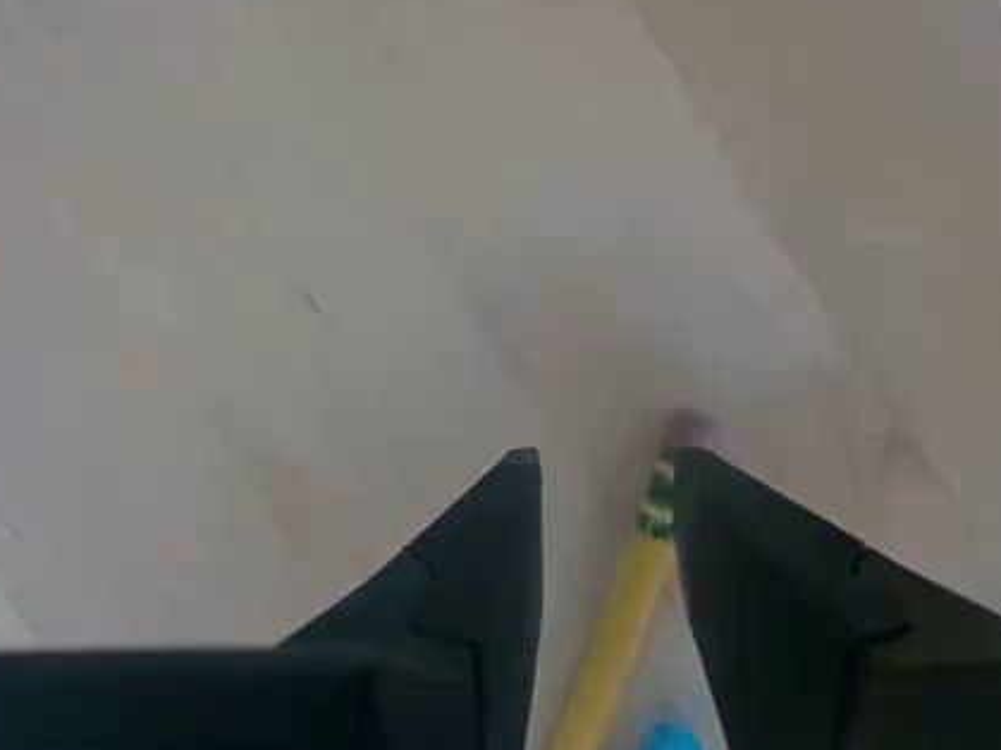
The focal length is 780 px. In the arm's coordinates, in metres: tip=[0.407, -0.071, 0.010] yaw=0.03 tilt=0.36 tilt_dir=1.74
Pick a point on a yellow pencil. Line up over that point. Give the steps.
Yellow pencil: at (617, 612)
Going straight down, the gripper lands at: (612, 485)
Error right in the picture ~ 0.001 m
Error up in the picture ~ -0.019 m
Picture right, in the arm's axes = (cos(yaw), sin(yaw)) = (cos(0.03), sin(0.03)) = (1.000, 0.030)
Picture up, in the arm's axes = (-sin(yaw), cos(yaw)) = (-0.030, 1.000)
Move = error right * picture right + error up * picture up = 0.001 * (1.000, 0.030) + (-0.019) * (-0.030, 1.000) = (0.002, -0.019) m
Target = tip + move = (0.407, -0.071) + (0.002, -0.019) = (0.409, -0.090) m
Distance to move = sqrt(0.002**2 + (-0.019)**2) = 0.019 m
Lined up already (within 0.02 m)? 0.019 < 0.02, so yes
